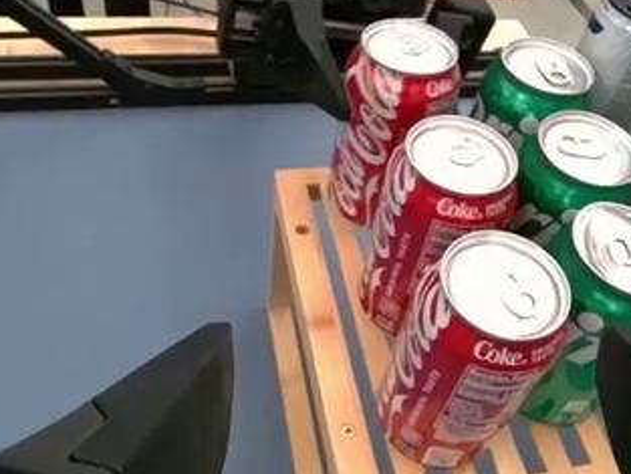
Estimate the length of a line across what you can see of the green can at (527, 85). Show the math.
True size ≈ 4.7 cm
Opposite edges: (495, 62), (561, 110)
Size in the image = sqrt((561 - 495)^2 + (110 - 62)^2) = 82 px
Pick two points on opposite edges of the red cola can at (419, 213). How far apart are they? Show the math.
True size ≈ 10.5 cm
Opposite edges: (363, 270), (499, 136)
Size in the image = sqrt((499 - 363)^2 + (270 - 136)^2) = 191 px
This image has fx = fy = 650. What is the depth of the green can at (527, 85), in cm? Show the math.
Distance from the camera = focal length * true size / size in the image = 650 * 4.7 / 82 = 37.3 cm
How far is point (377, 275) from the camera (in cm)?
35.7
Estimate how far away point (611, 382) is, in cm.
9.9
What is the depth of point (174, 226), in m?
0.64
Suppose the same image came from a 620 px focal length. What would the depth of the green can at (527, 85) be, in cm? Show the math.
Distance from the camera = focal length * true size / size in the image = 620 * 4.7 / 82 = 35.5 cm
